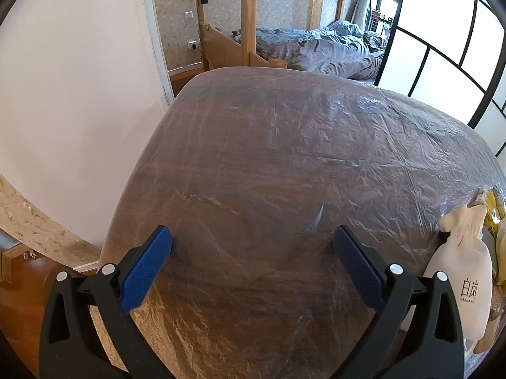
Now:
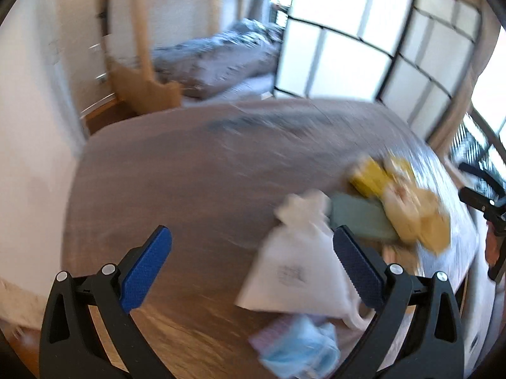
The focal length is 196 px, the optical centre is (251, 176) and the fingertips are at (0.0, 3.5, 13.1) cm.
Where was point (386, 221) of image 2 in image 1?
[495, 254]
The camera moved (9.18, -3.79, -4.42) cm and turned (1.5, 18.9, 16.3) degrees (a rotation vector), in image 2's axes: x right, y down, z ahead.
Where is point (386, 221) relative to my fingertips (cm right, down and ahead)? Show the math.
Match in image 1: (495, 254)
Lens distortion: too large to triangulate
Depth ≈ 18.6 cm
Right of the camera ≈ 16.0 cm
Down from the camera ≈ 5.3 cm
Offset = (right, down, depth) - fingertips = (16.0, 5.3, 18.6) - (0.0, 3.5, 13.1) = (16.0, 1.8, 5.5) cm
Between the fingers? no
